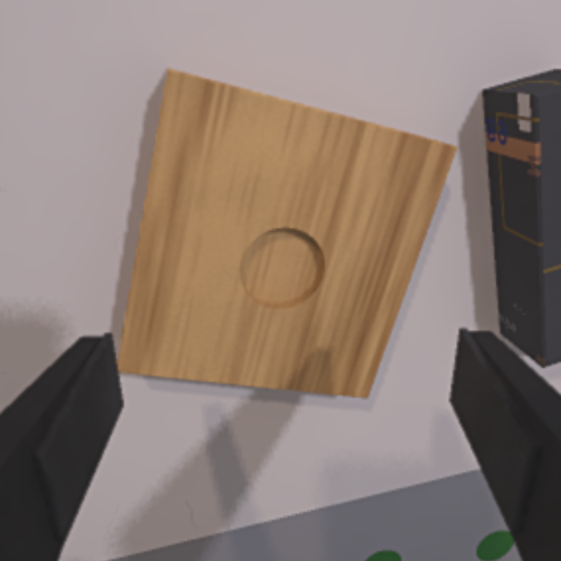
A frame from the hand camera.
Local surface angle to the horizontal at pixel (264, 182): 0 degrees
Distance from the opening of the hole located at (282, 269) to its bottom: 0.4cm
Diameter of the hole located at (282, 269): 2.3cm
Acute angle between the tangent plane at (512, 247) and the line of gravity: 0 degrees
